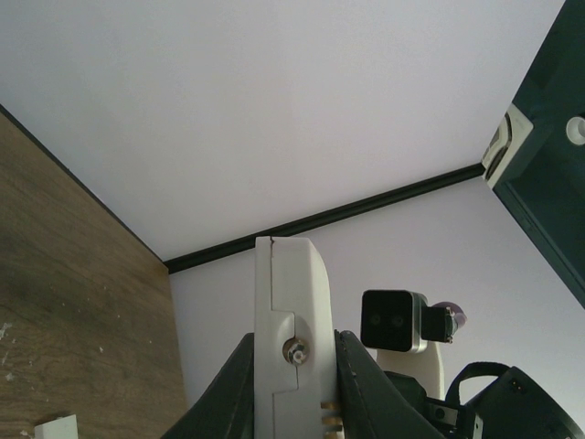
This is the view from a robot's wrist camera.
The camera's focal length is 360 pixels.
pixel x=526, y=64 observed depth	77cm
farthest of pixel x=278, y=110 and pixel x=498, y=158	Pixel x=498, y=158
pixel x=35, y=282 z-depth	43cm
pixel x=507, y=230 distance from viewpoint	97cm
